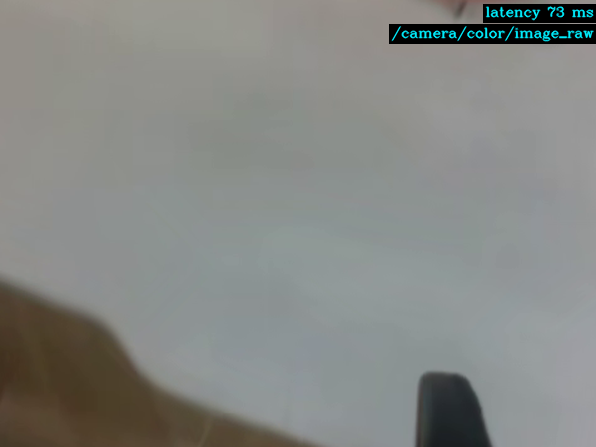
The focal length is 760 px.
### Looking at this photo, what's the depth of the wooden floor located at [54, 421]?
It's roughly 1.241 m from the lens.

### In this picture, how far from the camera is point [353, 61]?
Somewhere near 0.468 m.

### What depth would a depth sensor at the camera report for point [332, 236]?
Around 0.432 m.

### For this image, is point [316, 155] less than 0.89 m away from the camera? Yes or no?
yes

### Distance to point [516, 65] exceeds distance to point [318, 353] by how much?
The gap is 0.063 m.

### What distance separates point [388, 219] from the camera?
That's 0.437 m.

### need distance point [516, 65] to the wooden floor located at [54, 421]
About 1.024 m, straight-line.

